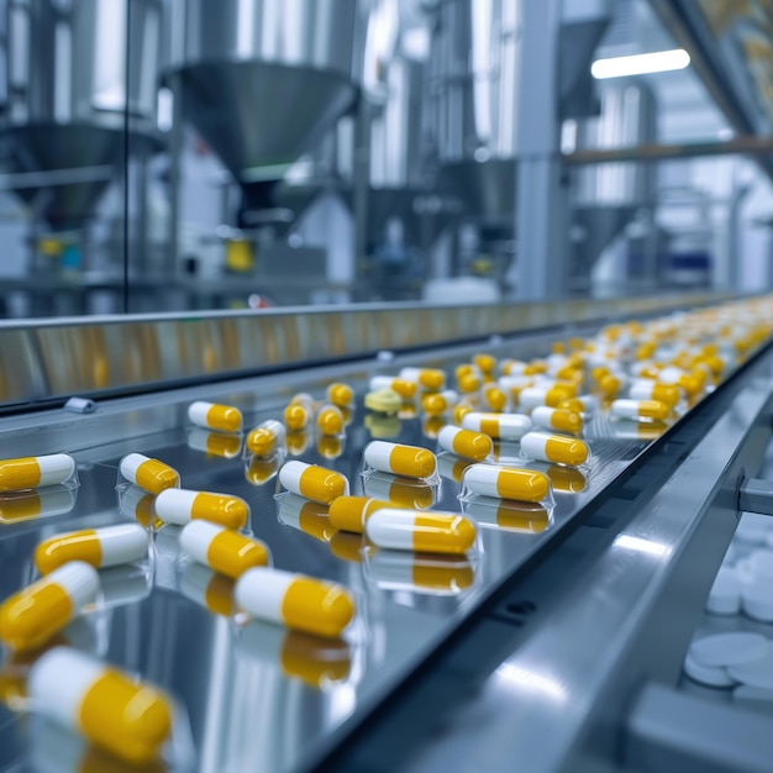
What's the physical length of the capsule at (101, 704)?
0.7 inches
What's the distance to the capsule at (101, 704) from the camera position?
5.7 inches
